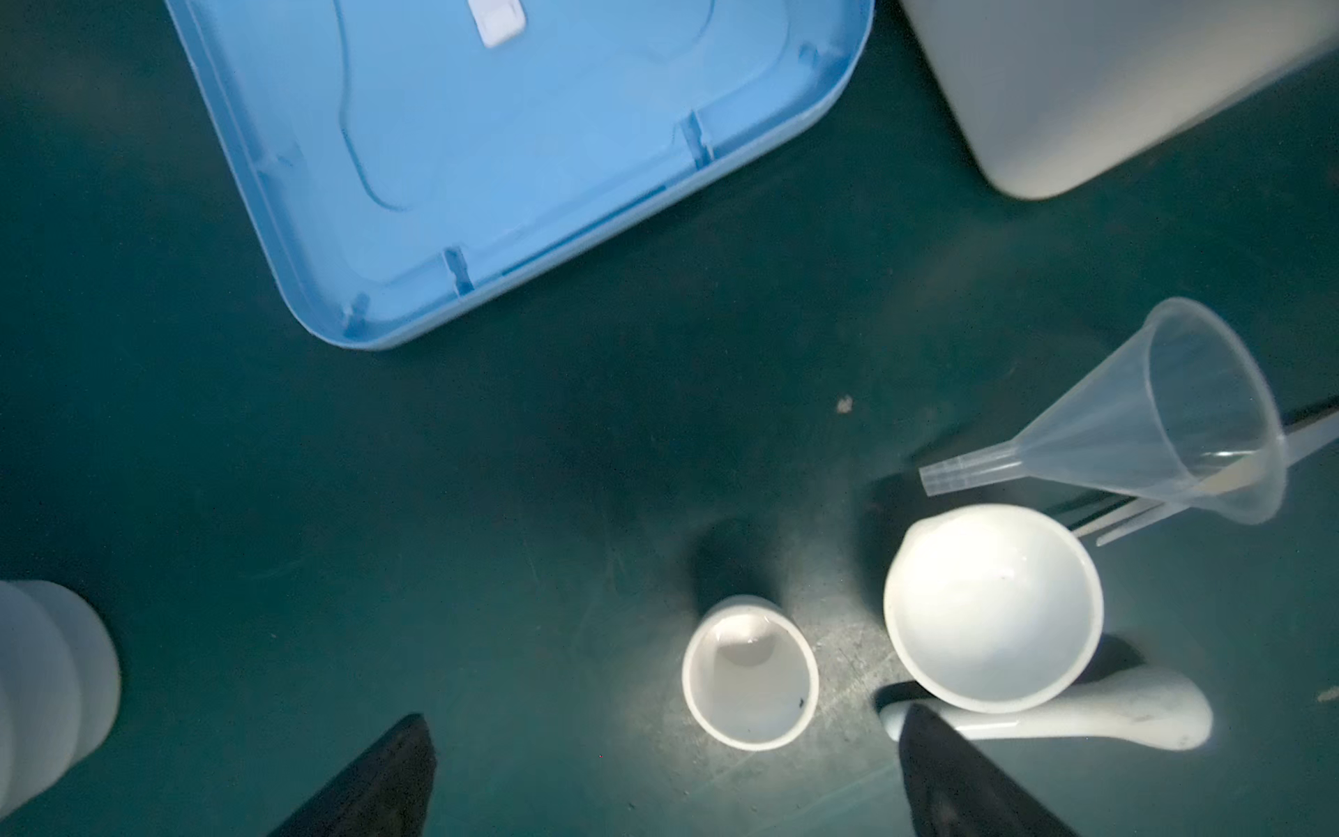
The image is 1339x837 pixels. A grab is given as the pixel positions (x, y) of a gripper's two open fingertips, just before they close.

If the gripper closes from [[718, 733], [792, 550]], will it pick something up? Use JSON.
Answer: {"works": true}

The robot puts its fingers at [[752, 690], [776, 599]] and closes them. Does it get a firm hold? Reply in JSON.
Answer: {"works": false, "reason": "too_narrow"}

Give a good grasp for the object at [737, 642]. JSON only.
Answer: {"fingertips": [[661, 642], [834, 636]]}

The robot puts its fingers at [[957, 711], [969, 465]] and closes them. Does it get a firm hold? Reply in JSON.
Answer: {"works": true}

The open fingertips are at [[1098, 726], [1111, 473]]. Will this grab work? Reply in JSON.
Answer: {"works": false, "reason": "misses"}

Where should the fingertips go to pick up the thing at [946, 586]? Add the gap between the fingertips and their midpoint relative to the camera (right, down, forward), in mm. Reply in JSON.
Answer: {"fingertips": [[842, 547], [1101, 578]], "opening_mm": 88, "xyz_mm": [112, 38, 170]}

